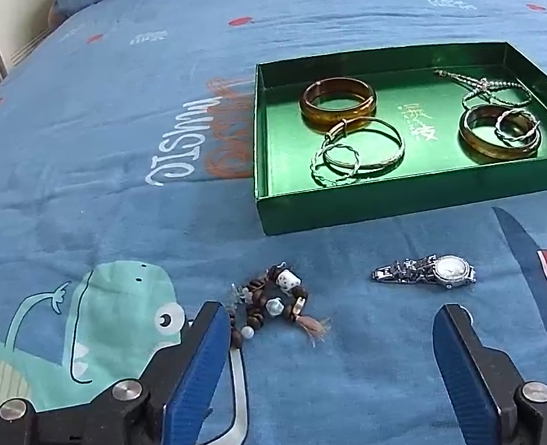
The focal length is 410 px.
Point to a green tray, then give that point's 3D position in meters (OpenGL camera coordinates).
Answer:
(428, 201), at (0.108, 0.014, -0.274)

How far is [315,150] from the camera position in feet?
1.15

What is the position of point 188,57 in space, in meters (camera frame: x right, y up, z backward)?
(-0.132, 0.241, -0.568)

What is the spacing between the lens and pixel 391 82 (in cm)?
41.0

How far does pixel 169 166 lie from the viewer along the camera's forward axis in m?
0.37

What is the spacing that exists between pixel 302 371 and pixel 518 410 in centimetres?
17.0

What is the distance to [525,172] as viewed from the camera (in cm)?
25.8

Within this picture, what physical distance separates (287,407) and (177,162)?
0.24m

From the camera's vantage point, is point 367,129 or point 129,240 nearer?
point 129,240

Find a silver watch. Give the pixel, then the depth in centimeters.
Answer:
(428,271), 24.3 centimeters

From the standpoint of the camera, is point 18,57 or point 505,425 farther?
point 18,57

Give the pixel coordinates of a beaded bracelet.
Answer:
(278, 297)

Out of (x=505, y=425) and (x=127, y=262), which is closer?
(x=505, y=425)

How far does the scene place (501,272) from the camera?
0.766 feet

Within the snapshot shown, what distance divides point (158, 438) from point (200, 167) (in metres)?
0.31

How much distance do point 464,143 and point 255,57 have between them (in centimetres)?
31.4

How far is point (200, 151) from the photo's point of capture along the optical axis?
1.243 ft

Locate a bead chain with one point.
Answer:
(489,87)

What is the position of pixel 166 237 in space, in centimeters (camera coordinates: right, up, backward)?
(-8.3, -1.2, -31.2)

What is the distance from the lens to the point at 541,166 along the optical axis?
254 mm

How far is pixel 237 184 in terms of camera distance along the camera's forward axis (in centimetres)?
33.8
